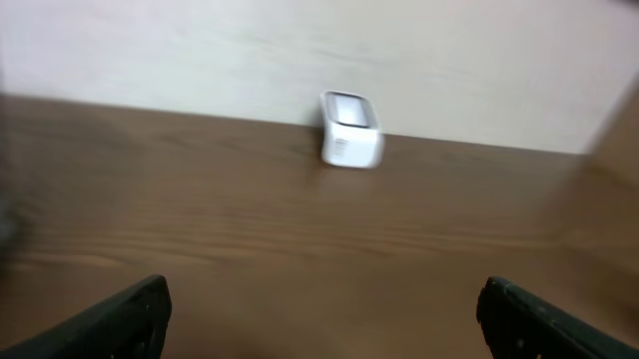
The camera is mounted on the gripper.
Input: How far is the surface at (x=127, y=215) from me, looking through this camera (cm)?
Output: 33.2 centimetres.
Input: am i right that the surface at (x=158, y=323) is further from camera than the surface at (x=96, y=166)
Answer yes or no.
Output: No.
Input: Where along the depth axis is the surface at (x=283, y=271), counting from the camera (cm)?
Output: 31.9 centimetres.
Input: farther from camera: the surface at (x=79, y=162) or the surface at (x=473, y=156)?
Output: The surface at (x=473, y=156).
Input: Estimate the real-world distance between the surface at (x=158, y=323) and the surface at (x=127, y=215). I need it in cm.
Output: 27.9 centimetres.
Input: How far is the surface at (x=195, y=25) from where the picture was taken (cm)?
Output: 49.0 centimetres.
